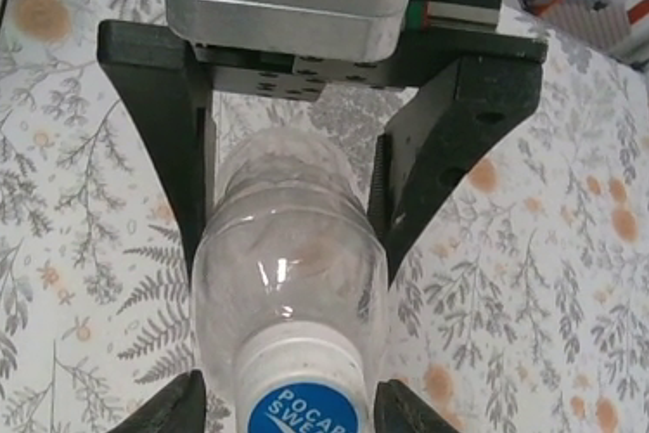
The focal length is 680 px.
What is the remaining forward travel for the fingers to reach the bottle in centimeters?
3.7 centimeters
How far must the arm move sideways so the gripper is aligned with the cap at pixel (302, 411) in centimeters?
right by 0.3 centimeters
